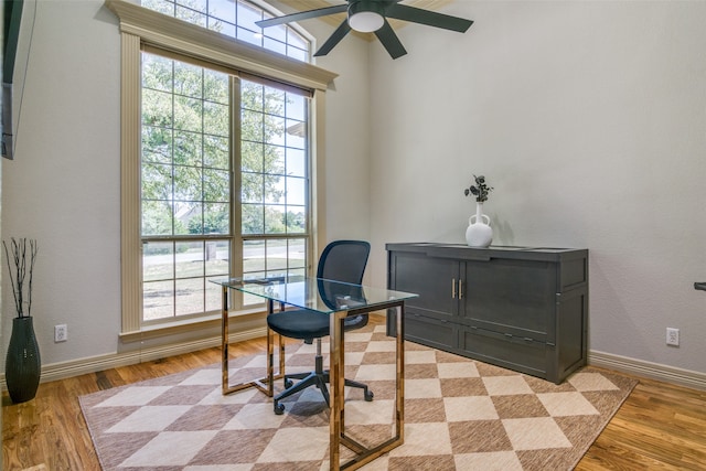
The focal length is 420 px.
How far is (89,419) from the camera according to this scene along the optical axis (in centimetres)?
233

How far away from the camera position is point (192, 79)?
3.54 meters

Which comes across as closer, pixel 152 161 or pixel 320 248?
pixel 152 161

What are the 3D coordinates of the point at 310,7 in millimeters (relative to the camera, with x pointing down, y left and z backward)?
(-2291, 426, -4195)

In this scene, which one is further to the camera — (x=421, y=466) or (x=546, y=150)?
(x=546, y=150)

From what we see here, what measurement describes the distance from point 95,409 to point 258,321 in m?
1.65

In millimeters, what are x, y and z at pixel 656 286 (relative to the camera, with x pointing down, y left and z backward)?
(352, -2111, -2904)

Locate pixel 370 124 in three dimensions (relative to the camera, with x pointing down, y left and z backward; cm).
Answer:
(-131, -20, -491)

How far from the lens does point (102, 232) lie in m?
3.04

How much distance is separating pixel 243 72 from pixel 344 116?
1252 millimetres

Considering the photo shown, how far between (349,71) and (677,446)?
4.22 meters

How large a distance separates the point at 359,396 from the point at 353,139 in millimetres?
2981

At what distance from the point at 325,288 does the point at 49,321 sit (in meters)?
1.98

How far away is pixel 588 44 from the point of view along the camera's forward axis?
3182mm

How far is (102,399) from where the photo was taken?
257cm

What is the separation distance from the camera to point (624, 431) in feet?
7.30

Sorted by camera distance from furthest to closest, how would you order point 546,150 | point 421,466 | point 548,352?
1. point 546,150
2. point 548,352
3. point 421,466

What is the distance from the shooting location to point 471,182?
3.95 meters

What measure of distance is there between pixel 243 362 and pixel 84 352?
1.11 meters

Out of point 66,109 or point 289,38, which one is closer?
point 66,109

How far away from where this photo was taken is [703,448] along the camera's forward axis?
2.07 m

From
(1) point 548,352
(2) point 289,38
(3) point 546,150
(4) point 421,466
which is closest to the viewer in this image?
(4) point 421,466

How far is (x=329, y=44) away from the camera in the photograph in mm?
3090
